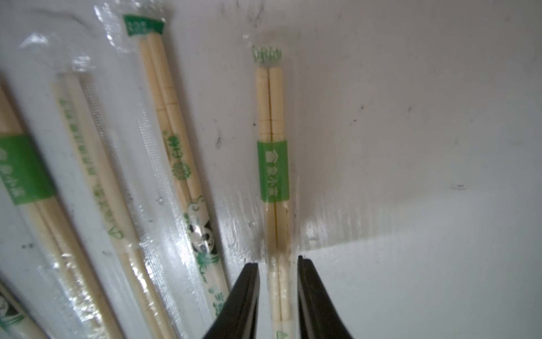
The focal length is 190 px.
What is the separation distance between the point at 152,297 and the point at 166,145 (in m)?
0.080

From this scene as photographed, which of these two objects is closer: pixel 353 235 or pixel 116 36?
pixel 116 36

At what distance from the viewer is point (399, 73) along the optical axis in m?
0.084

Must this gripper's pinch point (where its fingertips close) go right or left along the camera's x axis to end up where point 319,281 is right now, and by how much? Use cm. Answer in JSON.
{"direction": "right", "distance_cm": 1.8}

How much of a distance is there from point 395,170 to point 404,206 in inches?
0.82

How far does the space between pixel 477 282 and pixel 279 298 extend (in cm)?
12.9

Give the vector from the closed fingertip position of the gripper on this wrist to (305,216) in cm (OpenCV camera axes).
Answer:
(1.5, -2.6, 0.4)

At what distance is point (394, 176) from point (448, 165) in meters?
0.029

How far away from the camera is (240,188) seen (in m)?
0.092

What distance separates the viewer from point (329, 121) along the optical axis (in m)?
0.087

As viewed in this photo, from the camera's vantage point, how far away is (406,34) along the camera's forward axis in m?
0.080

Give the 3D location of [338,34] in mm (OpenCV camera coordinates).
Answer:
(26, -51, 78)

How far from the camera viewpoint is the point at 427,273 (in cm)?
11.6

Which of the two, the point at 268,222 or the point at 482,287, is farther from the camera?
the point at 482,287

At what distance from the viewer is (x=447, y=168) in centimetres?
9.9

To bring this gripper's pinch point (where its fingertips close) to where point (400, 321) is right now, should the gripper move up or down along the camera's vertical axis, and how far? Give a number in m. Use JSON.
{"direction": "down", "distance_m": 0.044}

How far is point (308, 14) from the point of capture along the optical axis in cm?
7.5

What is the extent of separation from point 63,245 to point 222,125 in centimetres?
9.3

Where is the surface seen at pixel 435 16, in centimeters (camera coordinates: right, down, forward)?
(6.8, -5.9, 8.0)

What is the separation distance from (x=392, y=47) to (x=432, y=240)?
0.100 meters

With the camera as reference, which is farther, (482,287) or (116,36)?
(482,287)

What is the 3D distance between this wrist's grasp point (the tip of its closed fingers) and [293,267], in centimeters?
1.4

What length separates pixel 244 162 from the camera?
8.9 cm

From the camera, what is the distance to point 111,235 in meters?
0.091

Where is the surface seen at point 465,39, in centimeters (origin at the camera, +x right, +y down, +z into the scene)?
(8.4, -5.2, 8.3)
